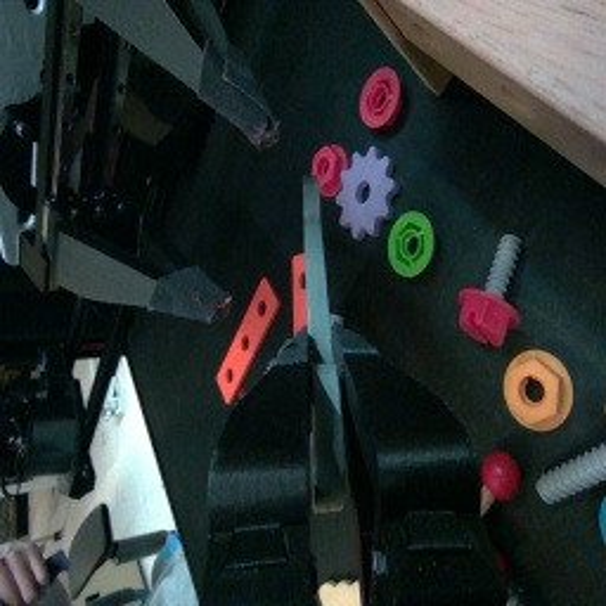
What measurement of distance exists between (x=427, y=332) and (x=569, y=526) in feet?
0.365

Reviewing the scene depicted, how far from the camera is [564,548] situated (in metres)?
0.196

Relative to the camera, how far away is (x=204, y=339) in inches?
17.54

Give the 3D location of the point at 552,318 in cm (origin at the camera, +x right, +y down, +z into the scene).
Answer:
(14.1, 0.7, 20.9)

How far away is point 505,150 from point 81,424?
713 millimetres

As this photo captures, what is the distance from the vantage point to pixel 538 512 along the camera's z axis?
0.205 metres

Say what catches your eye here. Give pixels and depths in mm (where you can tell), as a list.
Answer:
- wrench (299, 301)
- red drilled bar (245, 344): 383 mm

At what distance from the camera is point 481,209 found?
241 millimetres

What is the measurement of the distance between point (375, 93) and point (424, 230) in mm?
99

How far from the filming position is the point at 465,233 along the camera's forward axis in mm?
247

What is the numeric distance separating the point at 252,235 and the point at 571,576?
32.6 cm

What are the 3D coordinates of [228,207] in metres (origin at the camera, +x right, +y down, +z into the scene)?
(-0.089, -0.082, 0.431)

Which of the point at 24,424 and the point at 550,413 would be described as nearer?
the point at 550,413

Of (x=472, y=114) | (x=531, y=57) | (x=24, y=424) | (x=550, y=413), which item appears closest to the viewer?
(x=531, y=57)

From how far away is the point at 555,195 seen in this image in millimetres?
213

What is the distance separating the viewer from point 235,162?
16.91 inches

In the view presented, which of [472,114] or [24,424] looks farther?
[24,424]

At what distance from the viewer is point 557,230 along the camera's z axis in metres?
0.211
